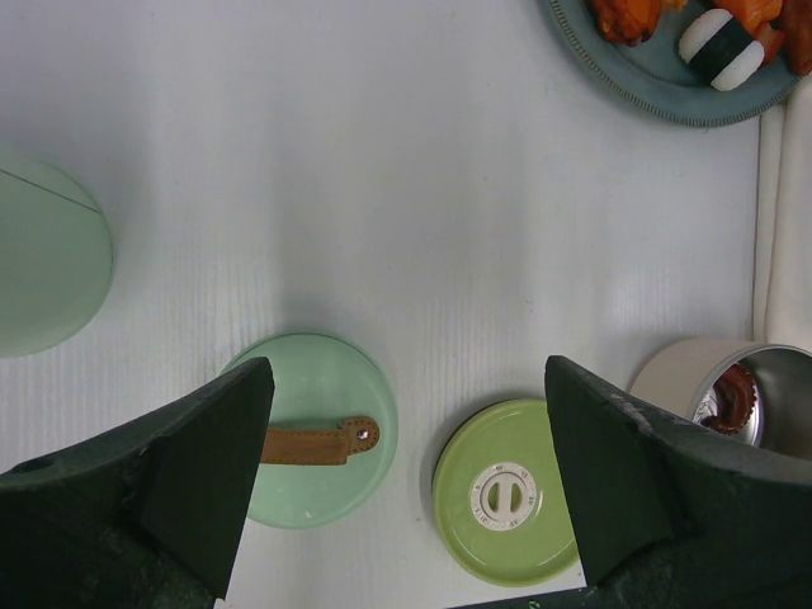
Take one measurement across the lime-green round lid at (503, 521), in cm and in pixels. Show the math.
Physical size: about 11.0 cm
Edge pixels: (480, 412), (517, 585)
Size in the image = sqrt((517 - 480)^2 + (585 - 412)^2) = 177 px
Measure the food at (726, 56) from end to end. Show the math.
Physical size: about 4.8 cm
Edge pixels: (693, 23), (748, 77)
Size in the image = sqrt((748 - 693)^2 + (77 - 23)^2) = 77 px
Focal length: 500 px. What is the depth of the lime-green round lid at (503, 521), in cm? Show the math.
Depth = focal length * physical size / size in the image = 500 * 11.0 / 177 = 31.1 cm
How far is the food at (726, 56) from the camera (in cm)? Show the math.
Depth = focal length * physical size / size in the image = 500 * 4.8 / 77 = 31.2 cm
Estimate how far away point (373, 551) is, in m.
0.295
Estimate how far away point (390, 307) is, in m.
0.294
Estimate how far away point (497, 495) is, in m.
0.299
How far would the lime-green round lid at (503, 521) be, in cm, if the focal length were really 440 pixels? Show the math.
Depth = focal length * physical size / size in the image = 440 * 11.0 / 177 = 27.3 cm
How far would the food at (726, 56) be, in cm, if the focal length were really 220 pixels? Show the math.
Depth = focal length * physical size / size in the image = 220 * 4.8 / 77 = 13.7 cm
